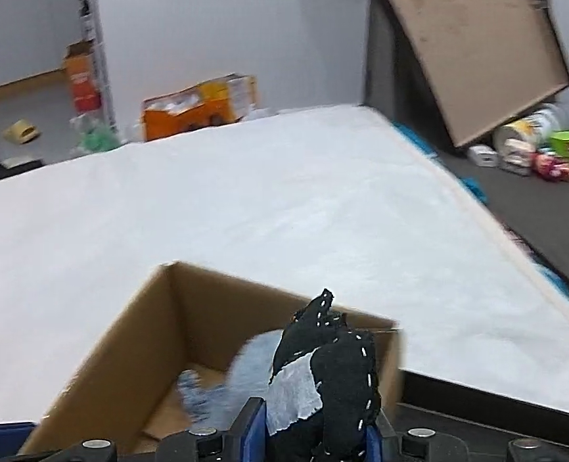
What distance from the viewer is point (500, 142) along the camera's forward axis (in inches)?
28.46

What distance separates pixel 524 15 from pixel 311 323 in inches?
34.11

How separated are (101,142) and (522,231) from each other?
4.249 ft

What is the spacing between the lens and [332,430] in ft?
0.36

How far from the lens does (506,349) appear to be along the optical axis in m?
0.36

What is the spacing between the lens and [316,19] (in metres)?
1.57

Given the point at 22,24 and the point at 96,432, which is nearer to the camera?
the point at 96,432

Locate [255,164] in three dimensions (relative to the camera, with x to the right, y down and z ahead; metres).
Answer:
(-0.038, -0.086, 0.632)

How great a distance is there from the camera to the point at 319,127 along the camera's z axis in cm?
71.0

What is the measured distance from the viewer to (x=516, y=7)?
2.472ft

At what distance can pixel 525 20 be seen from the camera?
2.496 feet

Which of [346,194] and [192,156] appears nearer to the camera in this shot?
[346,194]

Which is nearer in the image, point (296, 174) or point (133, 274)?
point (133, 274)

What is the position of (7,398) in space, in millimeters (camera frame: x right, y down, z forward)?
(-231, 130, 341)

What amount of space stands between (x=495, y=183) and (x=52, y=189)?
0.61m

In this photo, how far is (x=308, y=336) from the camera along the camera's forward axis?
134mm

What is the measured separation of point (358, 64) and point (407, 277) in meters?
1.43
